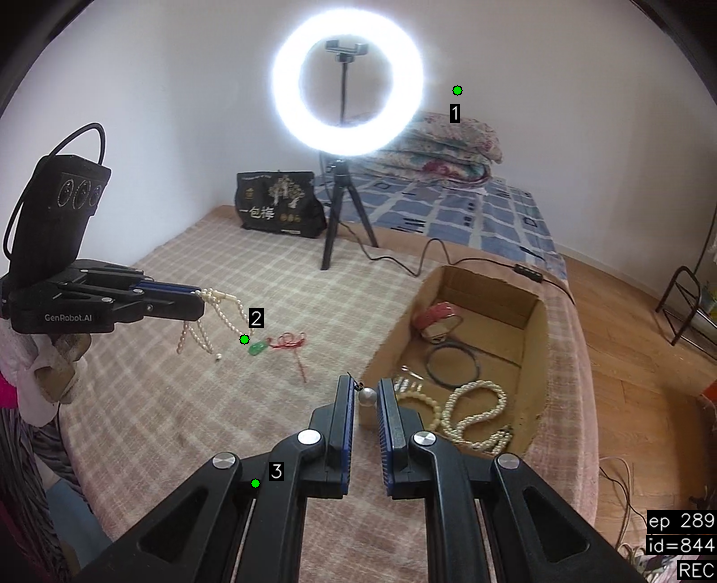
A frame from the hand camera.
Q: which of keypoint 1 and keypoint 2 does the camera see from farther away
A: keypoint 1
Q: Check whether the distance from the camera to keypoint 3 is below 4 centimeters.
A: No
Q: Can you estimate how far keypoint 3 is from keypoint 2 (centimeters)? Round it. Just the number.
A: 33
